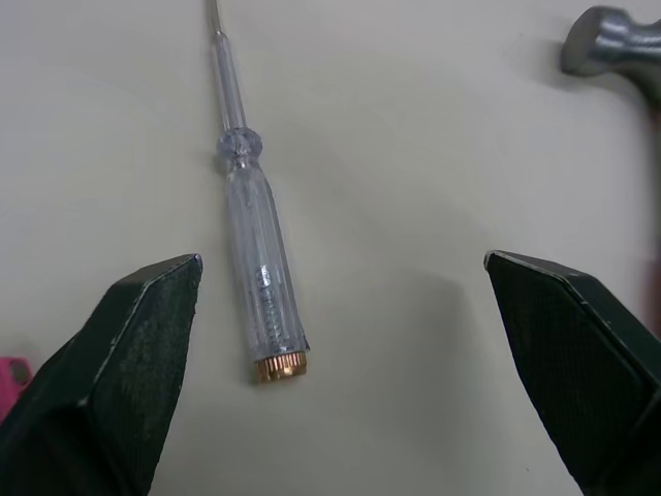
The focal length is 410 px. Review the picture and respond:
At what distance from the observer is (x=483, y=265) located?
0.123 m

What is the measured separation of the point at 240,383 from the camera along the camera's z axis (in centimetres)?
11.2

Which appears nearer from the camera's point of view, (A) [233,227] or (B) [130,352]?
(B) [130,352]

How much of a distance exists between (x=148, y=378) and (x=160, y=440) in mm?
14

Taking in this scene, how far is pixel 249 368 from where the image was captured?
11.3 centimetres

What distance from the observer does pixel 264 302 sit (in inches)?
4.53

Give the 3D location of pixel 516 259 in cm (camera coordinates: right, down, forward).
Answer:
(4.0, 0.3, 8.6)

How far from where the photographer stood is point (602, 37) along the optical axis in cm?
13.9

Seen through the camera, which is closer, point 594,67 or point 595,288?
point 595,288

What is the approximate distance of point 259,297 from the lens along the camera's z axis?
4.56 inches

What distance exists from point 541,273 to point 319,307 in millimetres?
63

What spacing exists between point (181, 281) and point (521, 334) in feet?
0.237

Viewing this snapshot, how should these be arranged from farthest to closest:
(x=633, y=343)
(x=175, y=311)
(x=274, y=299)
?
(x=274, y=299) → (x=175, y=311) → (x=633, y=343)

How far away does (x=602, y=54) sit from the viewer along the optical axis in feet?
0.464

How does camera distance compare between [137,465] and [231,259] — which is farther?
[231,259]

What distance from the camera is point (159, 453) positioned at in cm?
7.2

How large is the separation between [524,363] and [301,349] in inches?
2.19

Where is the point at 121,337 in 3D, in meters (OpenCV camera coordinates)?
(-0.031, 0.013, 0.060)

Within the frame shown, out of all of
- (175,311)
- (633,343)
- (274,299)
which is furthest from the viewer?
(274,299)

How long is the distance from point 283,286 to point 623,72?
15.2 centimetres

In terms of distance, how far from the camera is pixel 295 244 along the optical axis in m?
0.126

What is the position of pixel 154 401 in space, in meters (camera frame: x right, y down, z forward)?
(-0.031, 0.027, 0.070)
